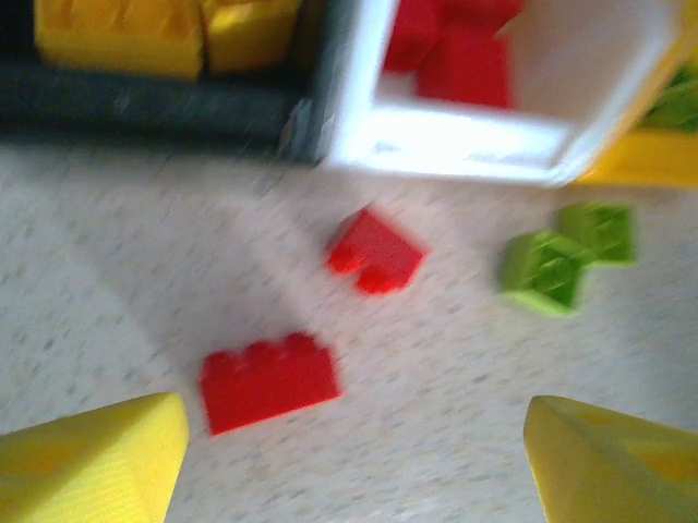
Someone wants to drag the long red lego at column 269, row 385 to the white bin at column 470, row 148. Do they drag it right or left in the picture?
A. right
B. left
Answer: A
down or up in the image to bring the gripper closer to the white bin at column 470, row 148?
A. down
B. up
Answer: B
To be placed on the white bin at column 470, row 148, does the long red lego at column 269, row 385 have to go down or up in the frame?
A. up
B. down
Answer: A
